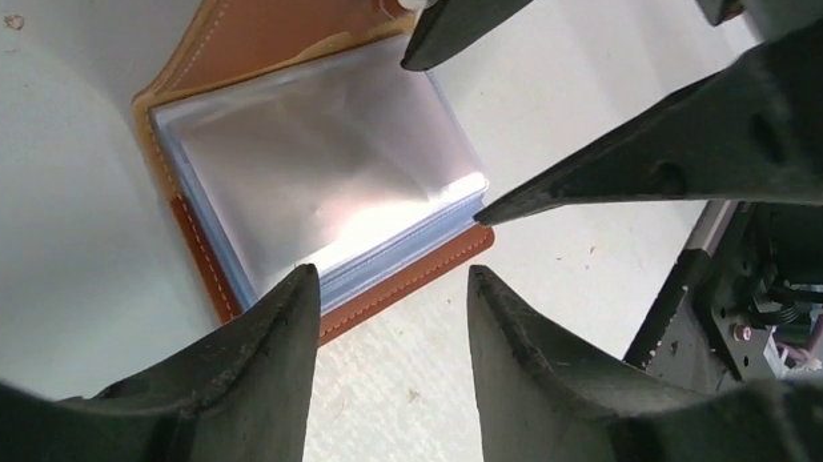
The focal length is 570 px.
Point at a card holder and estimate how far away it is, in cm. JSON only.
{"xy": [294, 35], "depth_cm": 14.5}
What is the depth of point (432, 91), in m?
0.201
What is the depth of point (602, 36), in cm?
28.7
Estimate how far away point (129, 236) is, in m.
0.151
